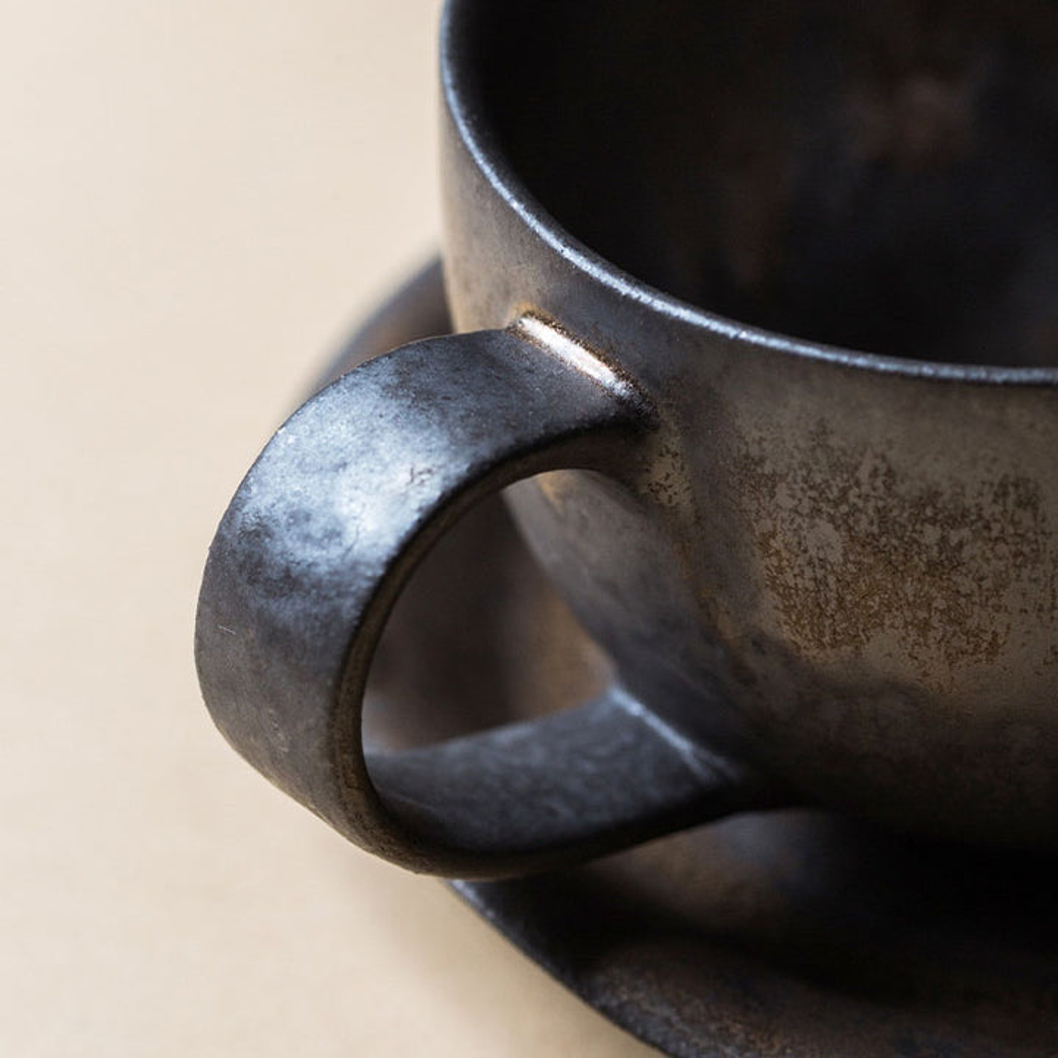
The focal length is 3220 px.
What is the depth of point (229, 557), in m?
0.277
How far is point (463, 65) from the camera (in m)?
0.308
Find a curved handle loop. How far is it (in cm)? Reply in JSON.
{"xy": [354, 570], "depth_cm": 27.0}
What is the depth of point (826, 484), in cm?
27.4
